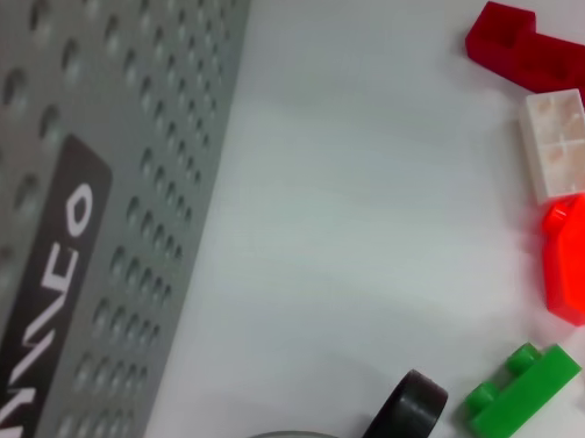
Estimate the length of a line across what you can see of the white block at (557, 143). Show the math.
Actual size ≈ 3.1 cm
Endpoints: (546, 92), (568, 194)
Size in pixels = √((568 - 546)² + (194 - 92)²) = 104 px
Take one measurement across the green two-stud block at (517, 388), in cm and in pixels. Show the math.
Actual size ≈ 3.2 cm
Endpoints: (473, 431), (560, 349)
Size in pixels = √((560 - 473)² + (431 - 349)²) = 120 px
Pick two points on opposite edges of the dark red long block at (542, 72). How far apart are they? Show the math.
Actual size ≈ 1.6 cm
Endpoints: (534, 91), (557, 40)
Size in pixels = √((557 - 534)² + (91 - 40)²) = 56 px
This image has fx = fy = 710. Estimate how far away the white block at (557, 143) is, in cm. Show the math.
Depth = focal length · actual size / size in pixels = 710 · 3.1 / 104 = 21.2 cm
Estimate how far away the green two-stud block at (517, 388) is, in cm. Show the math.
Depth = focal length · actual size / size in pixels = 710 · 3.2 / 120 = 18.9 cm
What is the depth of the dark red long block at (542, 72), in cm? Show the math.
Depth = focal length · actual size / size in pixels = 710 · 1.6 / 56 = 20.3 cm
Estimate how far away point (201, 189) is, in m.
0.190
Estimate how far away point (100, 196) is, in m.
0.118
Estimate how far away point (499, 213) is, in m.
0.213
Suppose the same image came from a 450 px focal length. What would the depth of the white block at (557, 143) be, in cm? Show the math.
Depth = focal length · actual size / size in pixels = 450 · 3.1 / 104 = 13.4 cm
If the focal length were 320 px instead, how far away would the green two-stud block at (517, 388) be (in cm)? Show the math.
Depth = focal length · actual size / size in pixels = 320 · 3.2 / 120 = 8.5 cm
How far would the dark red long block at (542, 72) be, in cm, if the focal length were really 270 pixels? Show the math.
Depth = focal length · actual size / size in pixels = 270 · 1.6 / 56 = 7.7 cm
